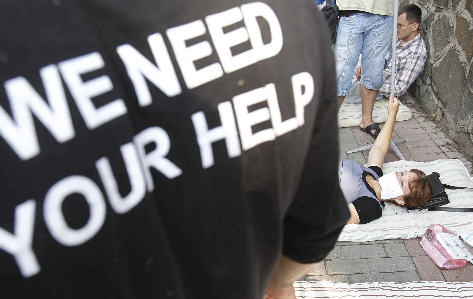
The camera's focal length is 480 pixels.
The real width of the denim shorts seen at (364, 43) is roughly 0.4 m.
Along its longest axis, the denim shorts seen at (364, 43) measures 0.6 m.
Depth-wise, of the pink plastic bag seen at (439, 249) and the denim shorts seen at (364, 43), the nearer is the pink plastic bag.
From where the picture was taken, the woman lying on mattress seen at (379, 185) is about 2.9 m away.
